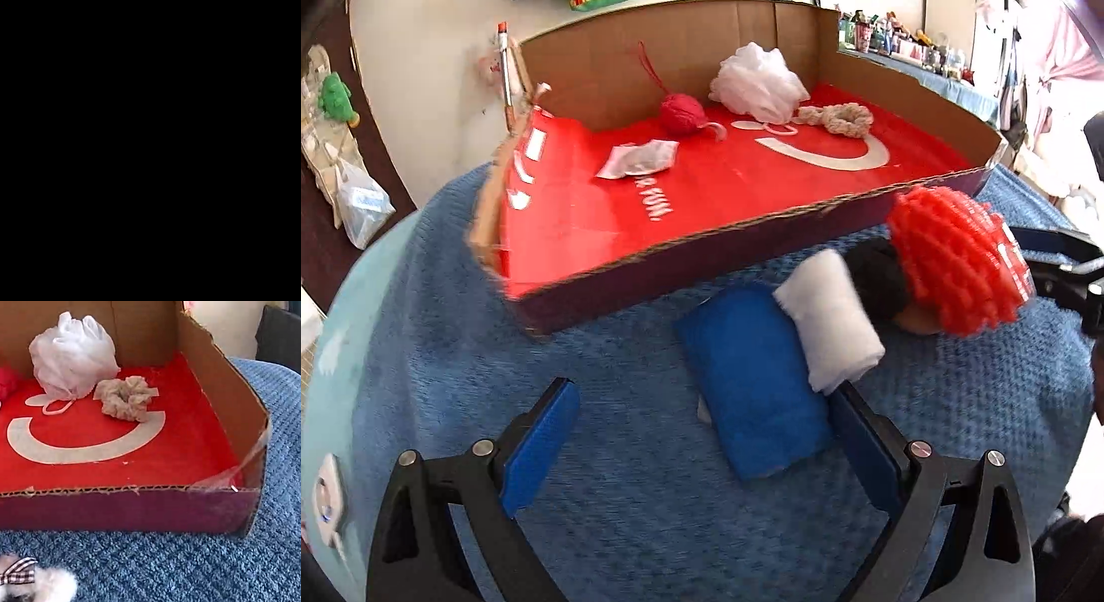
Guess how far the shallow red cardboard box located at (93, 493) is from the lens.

115 mm

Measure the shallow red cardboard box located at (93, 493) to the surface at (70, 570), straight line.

47 mm

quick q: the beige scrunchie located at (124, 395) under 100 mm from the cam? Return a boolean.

False

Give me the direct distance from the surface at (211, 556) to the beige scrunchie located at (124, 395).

158 mm

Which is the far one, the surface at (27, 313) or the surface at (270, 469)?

The surface at (27, 313)

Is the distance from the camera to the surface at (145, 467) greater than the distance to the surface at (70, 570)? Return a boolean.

True

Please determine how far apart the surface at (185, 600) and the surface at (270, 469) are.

118 mm

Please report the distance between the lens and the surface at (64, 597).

111 mm

